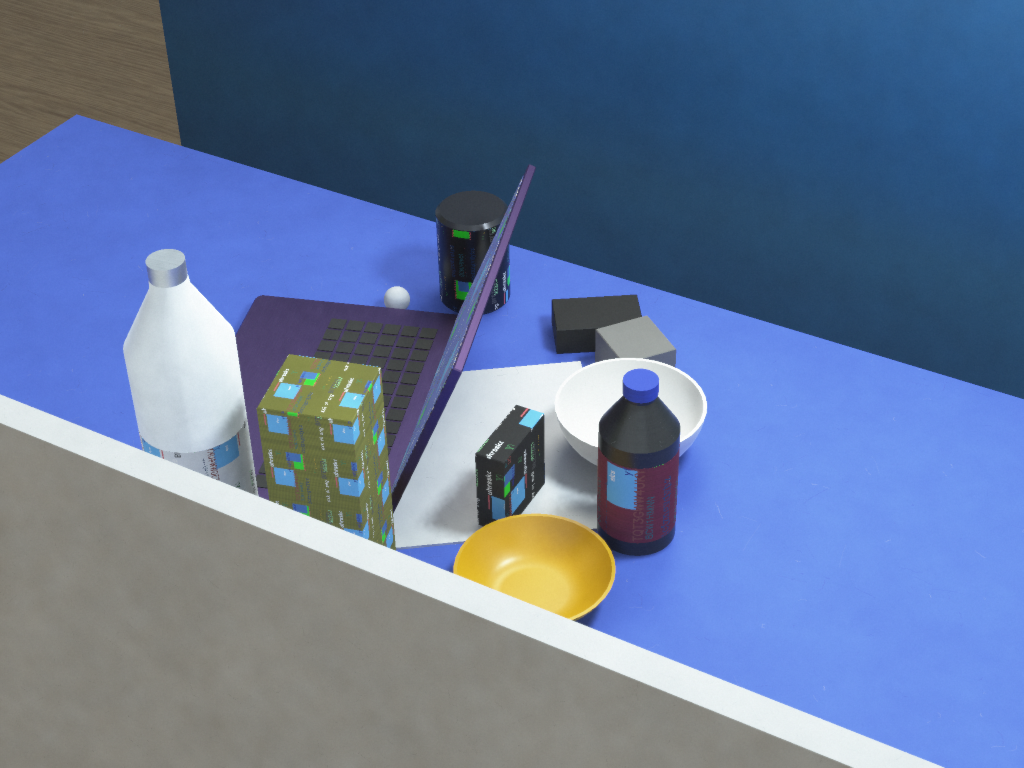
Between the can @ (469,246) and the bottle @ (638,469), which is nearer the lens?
bottle
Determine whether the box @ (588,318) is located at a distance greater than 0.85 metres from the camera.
Yes
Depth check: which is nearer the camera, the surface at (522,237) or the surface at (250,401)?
surface at (250,401)
